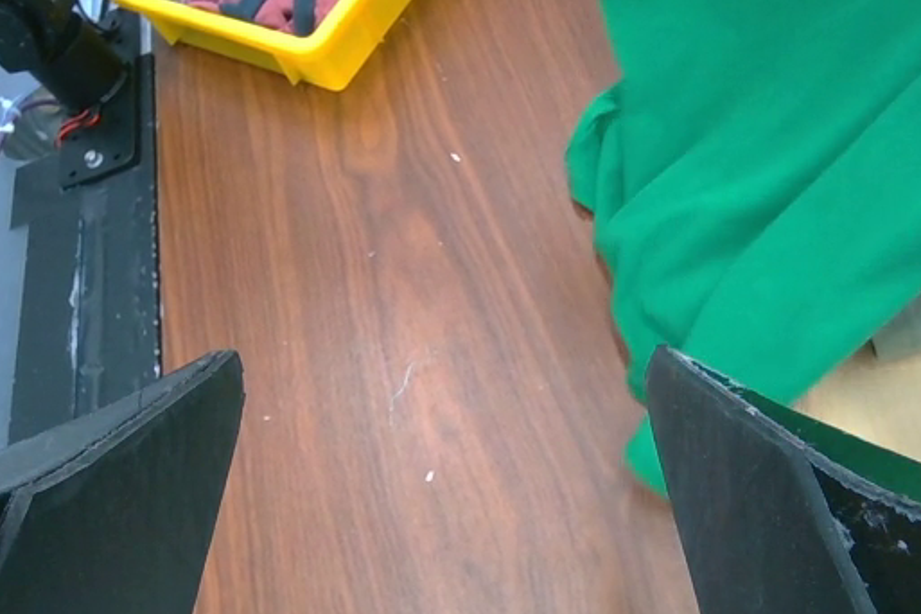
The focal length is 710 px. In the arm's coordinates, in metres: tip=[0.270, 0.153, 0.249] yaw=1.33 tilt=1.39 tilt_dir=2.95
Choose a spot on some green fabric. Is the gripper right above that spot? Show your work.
Green fabric: at (796, 153)
Spot straight below the gripper: (572, 541)
Gap right in the image ≈ 0.122 m
Gap up in the image ≈ 0.141 m
Image right, in the arm's axes = (cos(yaw), sin(yaw)) = (cos(1.33), sin(1.33)) = (0.238, 0.971)
Image up, in the arm's axes = (-sin(yaw), cos(yaw)) = (-0.971, 0.238)
Move = gap right * image right + gap up * image up = 0.122 * (0.238, 0.971) + 0.141 * (-0.971, 0.238) = (-0.108, 0.152) m
New position = tip + move = (0.270, 0.153) + (-0.108, 0.152) = (0.162, 0.305) m
Distance to move = sqrt((-0.108)^2 + 0.152^2) = 0.186 m
Lined up (within 0.02 m)? 0.186 >= 0.02, so no
